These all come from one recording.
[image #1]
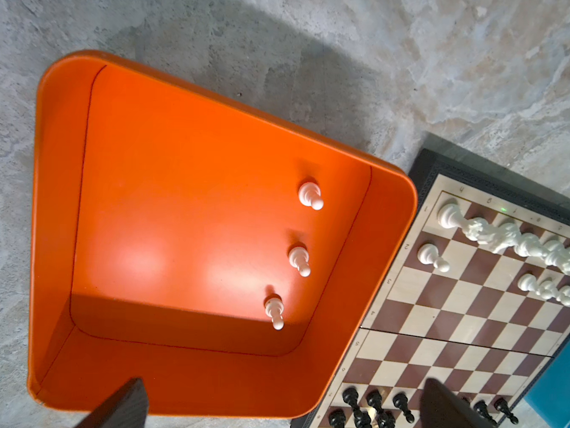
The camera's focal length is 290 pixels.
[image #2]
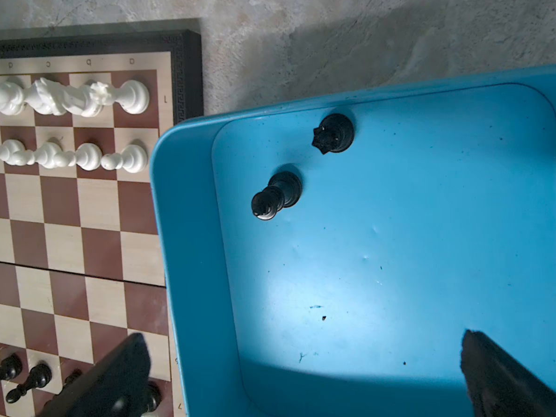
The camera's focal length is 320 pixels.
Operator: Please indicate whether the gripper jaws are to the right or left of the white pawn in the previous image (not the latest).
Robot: Left.
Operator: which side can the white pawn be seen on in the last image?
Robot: Left.
